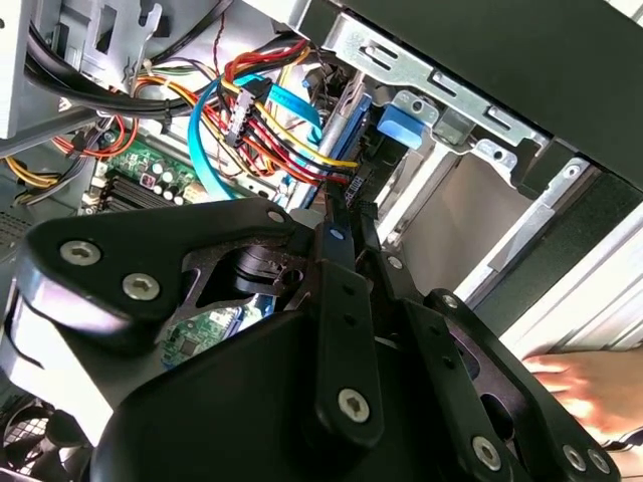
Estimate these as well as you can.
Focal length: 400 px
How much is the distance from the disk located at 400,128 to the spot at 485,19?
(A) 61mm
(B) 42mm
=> (B) 42mm
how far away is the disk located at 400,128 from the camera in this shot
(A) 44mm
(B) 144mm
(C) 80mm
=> (B) 144mm
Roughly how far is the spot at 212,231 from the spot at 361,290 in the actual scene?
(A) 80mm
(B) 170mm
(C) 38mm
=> (C) 38mm
